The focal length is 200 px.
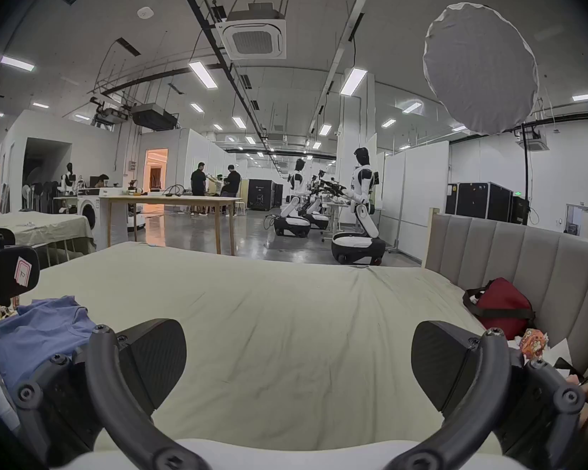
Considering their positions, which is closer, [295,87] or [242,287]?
[242,287]

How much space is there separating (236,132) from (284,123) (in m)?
2.175

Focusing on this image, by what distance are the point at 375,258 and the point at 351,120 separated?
15.874ft

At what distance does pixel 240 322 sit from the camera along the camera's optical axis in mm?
523

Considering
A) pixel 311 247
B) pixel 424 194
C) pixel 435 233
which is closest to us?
pixel 435 233

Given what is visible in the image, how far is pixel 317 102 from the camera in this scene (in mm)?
6573

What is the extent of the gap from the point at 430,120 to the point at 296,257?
26.311 ft

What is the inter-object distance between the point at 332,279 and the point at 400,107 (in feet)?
25.619

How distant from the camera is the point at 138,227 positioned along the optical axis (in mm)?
3256

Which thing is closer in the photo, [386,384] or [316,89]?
[386,384]

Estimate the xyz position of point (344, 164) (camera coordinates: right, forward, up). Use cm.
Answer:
(149.1, 565.1, 209.8)

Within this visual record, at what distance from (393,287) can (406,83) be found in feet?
23.504

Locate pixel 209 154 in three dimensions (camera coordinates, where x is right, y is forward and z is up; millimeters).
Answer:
(-3445, 7294, 3217)

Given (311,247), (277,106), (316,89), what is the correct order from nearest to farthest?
1. (311,247)
2. (316,89)
3. (277,106)

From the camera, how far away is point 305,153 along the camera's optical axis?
25.094 feet

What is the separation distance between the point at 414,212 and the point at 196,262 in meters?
3.000

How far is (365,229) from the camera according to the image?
8.394ft

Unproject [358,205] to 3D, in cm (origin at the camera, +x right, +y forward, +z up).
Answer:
(83.3, 249.4, 37.4)

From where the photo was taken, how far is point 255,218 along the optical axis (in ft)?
20.132

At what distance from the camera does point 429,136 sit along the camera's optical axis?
6.710 m

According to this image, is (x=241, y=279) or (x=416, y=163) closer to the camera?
(x=241, y=279)

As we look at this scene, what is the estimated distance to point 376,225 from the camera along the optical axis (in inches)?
156.94

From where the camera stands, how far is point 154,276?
707 millimetres
